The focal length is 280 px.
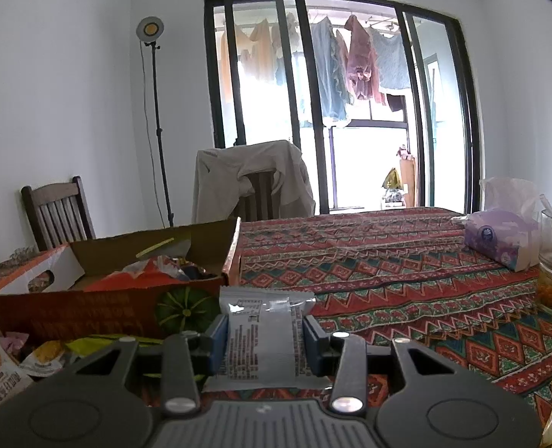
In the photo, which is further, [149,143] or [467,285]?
[149,143]

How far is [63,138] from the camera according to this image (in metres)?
1.00

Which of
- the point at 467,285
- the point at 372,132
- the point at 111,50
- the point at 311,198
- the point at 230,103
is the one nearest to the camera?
the point at 467,285

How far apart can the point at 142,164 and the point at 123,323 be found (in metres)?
1.91

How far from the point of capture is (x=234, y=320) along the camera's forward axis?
4.80 inches

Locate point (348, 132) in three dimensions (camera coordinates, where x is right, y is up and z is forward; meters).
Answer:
(0.932, 1.186, 3.460)

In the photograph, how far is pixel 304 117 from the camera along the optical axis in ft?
6.77

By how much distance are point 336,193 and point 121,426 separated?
366.5 cm

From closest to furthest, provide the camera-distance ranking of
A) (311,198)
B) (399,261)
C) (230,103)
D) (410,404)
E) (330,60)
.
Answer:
(410,404)
(399,261)
(311,198)
(230,103)
(330,60)

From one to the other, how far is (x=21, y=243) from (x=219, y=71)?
1785mm

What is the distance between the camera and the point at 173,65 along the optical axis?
69.13 inches

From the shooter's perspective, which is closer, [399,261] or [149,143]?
[399,261]

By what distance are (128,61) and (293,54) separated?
4.148ft

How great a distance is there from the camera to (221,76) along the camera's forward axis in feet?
6.34

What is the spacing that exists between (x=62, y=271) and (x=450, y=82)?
10.230 feet

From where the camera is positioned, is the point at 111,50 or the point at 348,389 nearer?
the point at 348,389

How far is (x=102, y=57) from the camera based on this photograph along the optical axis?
4.243ft

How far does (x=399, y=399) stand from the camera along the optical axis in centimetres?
5.1

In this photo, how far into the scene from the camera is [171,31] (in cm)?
168.8

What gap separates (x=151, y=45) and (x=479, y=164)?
2902 mm

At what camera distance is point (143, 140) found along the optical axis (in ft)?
5.99

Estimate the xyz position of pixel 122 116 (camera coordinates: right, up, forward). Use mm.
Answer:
(-1030, 770, 1648)

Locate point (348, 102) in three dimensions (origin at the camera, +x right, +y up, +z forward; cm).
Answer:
(68.6, 116.0, 246.5)
